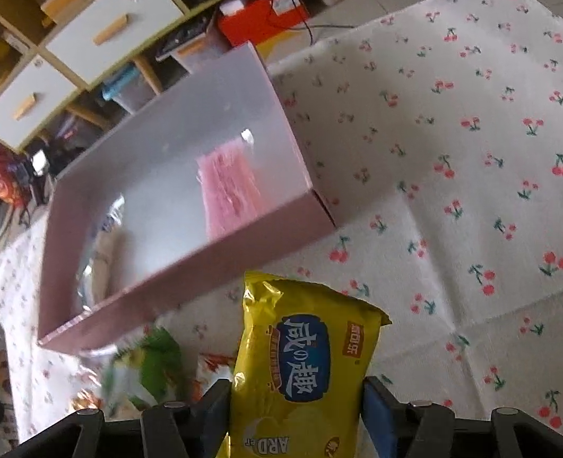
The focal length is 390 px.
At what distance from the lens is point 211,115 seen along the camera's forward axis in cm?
36.8

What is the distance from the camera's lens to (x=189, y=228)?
1.009 ft

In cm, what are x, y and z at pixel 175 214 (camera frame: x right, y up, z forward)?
(-8.8, 1.3, 32.3)

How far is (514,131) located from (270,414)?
0.226 meters

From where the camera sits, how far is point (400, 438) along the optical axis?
8.0cm

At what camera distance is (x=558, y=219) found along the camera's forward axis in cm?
18.2

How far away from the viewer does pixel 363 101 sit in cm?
29.1

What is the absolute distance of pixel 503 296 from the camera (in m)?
0.179

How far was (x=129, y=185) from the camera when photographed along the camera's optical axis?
37.8cm

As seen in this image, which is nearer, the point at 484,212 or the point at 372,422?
the point at 372,422

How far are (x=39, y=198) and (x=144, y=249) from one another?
1204mm

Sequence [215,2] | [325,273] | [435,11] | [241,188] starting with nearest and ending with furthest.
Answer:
[325,273]
[241,188]
[435,11]
[215,2]

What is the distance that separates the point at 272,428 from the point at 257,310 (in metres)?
0.035

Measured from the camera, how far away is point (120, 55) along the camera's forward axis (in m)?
0.986

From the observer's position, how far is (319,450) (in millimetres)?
103

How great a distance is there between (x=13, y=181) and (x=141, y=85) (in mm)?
671

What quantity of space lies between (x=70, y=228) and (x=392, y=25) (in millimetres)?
366

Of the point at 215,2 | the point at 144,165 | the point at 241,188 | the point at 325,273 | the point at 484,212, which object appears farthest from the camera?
the point at 215,2

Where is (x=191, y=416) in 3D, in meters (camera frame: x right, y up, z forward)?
(-0.023, -0.046, 0.090)

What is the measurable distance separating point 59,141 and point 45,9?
507 millimetres

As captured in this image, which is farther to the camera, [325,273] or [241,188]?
[241,188]

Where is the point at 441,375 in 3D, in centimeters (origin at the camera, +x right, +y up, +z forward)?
(8.0, -7.1, 17.6)

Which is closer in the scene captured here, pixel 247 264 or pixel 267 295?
pixel 267 295
